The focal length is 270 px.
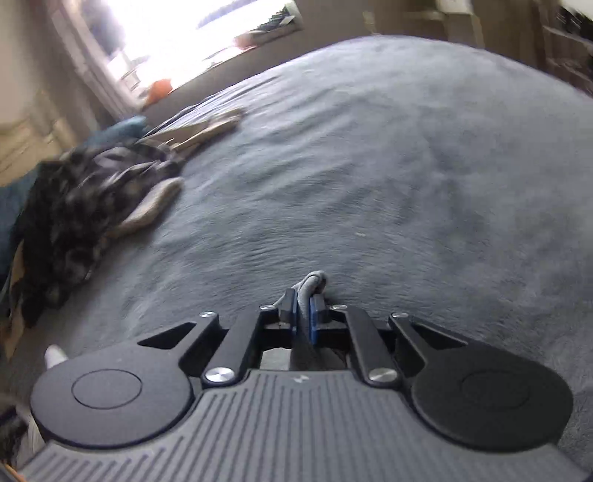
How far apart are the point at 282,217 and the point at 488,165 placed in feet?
0.61

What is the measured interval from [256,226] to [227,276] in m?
0.06

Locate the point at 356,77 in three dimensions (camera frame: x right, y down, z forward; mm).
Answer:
(117, -316, 493)

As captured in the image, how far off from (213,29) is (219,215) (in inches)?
104.68

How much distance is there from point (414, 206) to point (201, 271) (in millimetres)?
186

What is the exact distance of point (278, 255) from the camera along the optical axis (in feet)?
0.68

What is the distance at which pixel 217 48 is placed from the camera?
2117 millimetres

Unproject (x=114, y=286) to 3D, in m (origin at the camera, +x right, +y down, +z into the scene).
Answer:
(-0.235, 0.070, 0.287)

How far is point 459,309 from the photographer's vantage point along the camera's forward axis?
12.4cm

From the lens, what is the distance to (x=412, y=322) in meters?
0.09

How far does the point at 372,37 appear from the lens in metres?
1.01

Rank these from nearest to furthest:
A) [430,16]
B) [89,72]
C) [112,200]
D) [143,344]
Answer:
[143,344] < [112,200] < [430,16] < [89,72]

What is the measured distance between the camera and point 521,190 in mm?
156

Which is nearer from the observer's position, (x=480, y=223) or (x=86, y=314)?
(x=480, y=223)

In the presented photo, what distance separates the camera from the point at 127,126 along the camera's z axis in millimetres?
1156

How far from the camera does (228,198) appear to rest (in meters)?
0.32

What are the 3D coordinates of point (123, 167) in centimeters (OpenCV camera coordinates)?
(-34.4, -12.5, 45.0)

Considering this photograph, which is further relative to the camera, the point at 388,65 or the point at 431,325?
the point at 388,65

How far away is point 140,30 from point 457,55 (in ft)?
8.57

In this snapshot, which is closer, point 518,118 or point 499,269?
point 499,269

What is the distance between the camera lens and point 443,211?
0.17 meters

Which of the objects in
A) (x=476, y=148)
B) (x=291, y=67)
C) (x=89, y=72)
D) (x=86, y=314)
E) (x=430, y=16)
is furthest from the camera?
(x=89, y=72)

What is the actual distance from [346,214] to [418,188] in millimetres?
62
